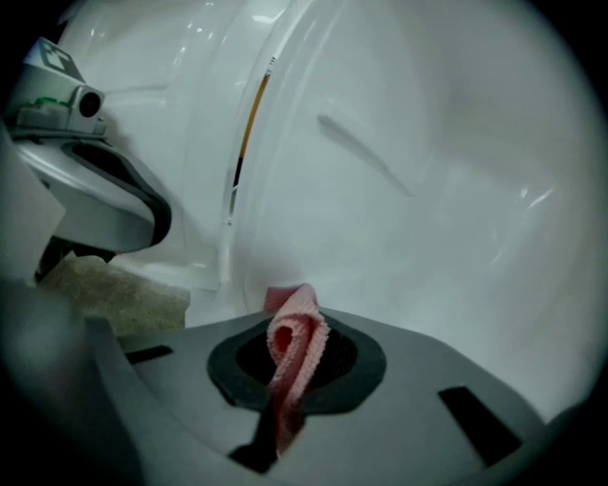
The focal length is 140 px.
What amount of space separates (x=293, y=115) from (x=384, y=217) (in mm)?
122

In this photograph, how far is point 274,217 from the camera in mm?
92

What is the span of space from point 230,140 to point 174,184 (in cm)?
5.1

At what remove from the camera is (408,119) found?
81 mm

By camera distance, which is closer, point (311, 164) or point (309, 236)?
point (311, 164)

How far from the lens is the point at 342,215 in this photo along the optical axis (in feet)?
0.37

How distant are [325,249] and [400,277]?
0.10m

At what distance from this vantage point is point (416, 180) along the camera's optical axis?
12.1cm

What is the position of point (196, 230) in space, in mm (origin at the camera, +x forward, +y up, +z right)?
(99, 9, -85)

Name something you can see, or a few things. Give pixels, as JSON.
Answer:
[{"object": "pink cloth", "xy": [295, 330]}]

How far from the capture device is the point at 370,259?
16.1 centimetres

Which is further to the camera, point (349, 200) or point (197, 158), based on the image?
point (349, 200)

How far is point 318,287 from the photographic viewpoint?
151 mm

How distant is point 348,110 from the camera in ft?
0.21

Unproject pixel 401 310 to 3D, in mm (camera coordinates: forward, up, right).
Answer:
(145, -82, 117)

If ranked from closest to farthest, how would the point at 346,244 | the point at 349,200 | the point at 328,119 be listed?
the point at 328,119 → the point at 349,200 → the point at 346,244

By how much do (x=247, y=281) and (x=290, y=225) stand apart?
0.06 m

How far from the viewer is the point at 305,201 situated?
9.4 cm
